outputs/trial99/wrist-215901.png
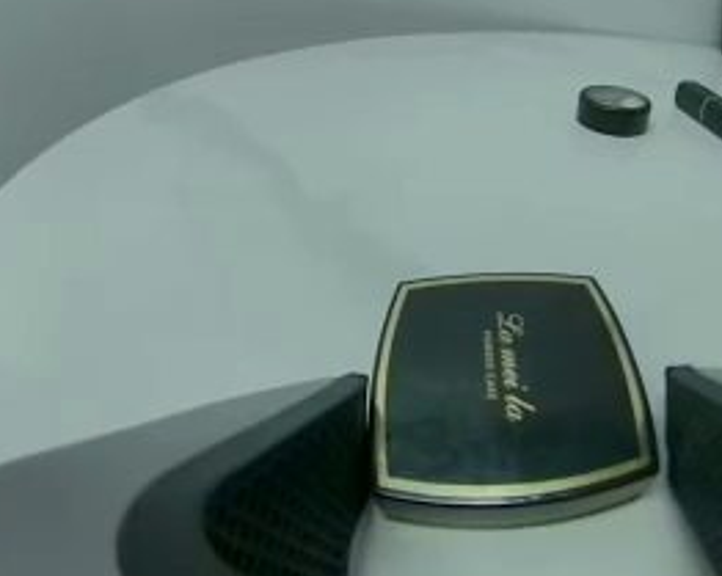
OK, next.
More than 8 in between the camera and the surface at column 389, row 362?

no

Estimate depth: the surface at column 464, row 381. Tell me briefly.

Maybe 4 in.

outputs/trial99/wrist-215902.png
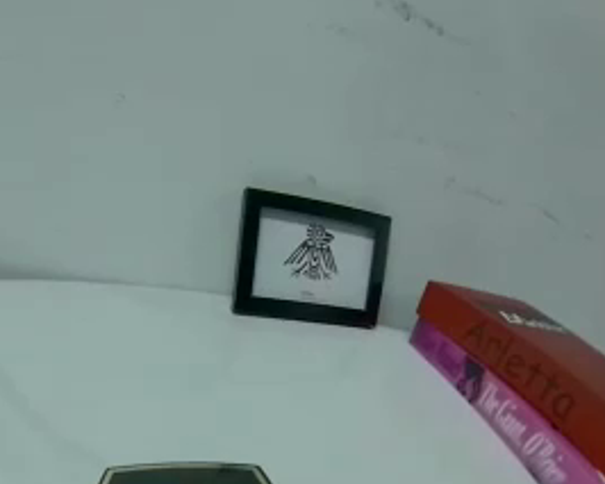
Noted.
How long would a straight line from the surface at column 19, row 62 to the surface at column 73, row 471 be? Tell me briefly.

Straight line: 13 in.

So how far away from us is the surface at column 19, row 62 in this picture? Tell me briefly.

Maybe 9 in.

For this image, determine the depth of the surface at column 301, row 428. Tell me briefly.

The camera is 7 in from the surface at column 301, row 428.

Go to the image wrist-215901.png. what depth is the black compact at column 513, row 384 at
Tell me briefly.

The depth is 4 in.

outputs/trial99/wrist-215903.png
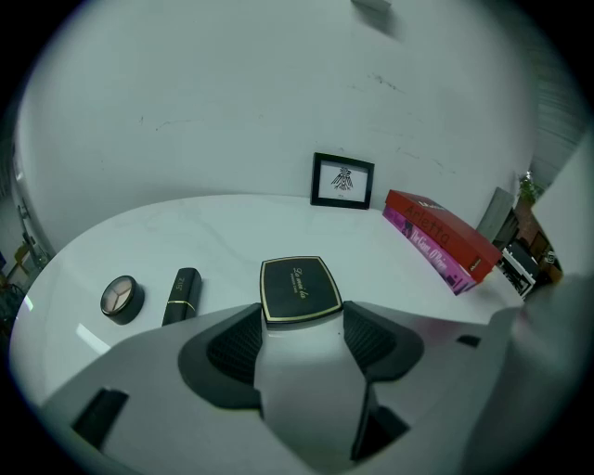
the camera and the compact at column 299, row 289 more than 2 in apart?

yes

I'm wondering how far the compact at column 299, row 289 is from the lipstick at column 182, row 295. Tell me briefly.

I get 4 in.

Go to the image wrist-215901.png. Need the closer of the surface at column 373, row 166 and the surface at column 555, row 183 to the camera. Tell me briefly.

That's the surface at column 555, row 183.

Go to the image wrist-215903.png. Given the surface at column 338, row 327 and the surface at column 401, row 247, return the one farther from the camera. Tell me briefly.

The more distant is the surface at column 401, row 247.

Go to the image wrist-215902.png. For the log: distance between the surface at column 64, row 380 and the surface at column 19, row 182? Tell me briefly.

Best guess: 8 in.

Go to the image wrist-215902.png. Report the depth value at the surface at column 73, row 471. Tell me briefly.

Roughly 4 in from the viewpoint.

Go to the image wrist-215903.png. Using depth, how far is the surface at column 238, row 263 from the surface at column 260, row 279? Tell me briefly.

My estimate is 2 in.

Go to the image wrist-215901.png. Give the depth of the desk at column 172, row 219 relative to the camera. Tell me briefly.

Maybe 8 in.

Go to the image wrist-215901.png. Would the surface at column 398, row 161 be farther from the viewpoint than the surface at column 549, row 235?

yes

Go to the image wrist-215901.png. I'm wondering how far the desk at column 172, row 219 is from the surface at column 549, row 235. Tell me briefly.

Looks like 7 in.

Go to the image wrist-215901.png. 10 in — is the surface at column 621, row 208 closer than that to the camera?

yes

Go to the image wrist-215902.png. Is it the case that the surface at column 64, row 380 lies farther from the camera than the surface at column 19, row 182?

no

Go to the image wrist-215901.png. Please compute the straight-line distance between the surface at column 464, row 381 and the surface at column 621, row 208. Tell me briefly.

Estimated: 5 in.

